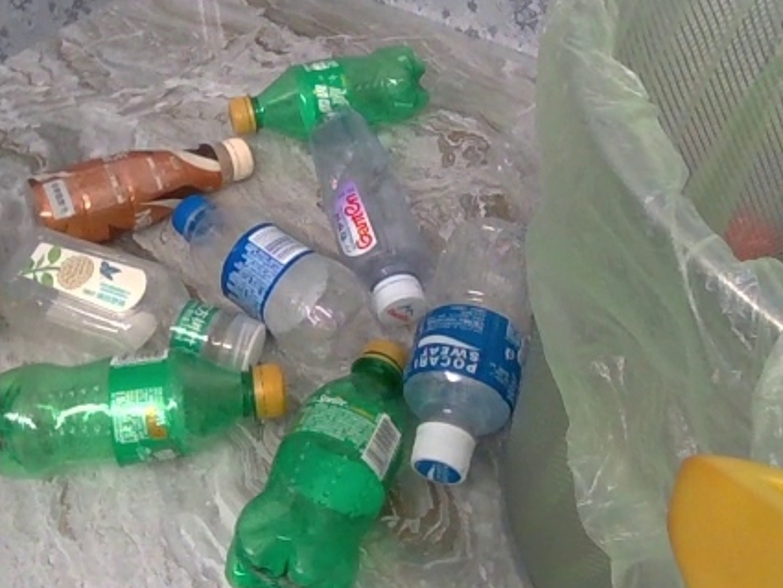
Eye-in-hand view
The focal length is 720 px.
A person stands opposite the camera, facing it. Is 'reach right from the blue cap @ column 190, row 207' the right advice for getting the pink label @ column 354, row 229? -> no
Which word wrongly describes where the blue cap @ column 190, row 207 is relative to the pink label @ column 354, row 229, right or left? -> right
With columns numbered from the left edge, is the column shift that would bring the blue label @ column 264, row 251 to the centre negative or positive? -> positive
